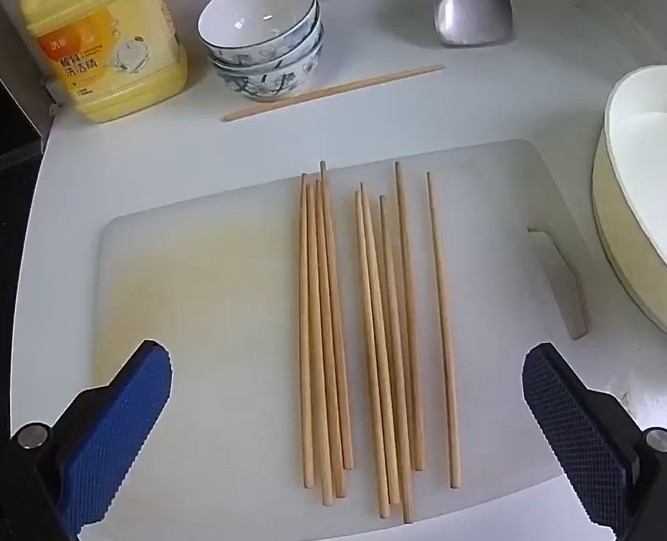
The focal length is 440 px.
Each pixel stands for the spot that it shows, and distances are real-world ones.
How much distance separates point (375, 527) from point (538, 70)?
0.472 metres

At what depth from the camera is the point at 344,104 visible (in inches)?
16.29

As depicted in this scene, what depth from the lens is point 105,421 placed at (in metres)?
0.078

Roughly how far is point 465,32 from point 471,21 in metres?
0.015

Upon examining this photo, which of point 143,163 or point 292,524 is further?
point 143,163

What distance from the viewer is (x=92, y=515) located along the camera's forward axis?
0.068 m

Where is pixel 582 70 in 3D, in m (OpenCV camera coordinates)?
(0.294, -0.228, 0.417)

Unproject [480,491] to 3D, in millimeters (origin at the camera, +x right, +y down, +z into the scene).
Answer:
(93, 147, 250)

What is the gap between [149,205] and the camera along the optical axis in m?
0.381

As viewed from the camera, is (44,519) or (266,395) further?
(266,395)

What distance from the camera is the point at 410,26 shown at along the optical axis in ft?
1.527

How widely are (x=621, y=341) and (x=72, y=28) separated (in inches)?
21.48

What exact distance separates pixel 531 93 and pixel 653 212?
18.5cm

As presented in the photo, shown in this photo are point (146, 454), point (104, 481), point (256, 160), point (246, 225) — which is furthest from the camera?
point (256, 160)

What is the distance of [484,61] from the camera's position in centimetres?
42.9

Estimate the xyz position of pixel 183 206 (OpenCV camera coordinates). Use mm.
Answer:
(-130, -53, 361)

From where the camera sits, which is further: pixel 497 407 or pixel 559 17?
pixel 559 17

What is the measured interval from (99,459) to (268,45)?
1.135 feet

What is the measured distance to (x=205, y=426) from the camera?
282 mm

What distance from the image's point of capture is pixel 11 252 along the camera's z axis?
0.377m

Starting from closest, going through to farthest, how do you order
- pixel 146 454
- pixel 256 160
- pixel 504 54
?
pixel 146 454, pixel 256 160, pixel 504 54

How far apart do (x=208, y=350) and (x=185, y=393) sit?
0.037 meters

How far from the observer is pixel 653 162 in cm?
32.6
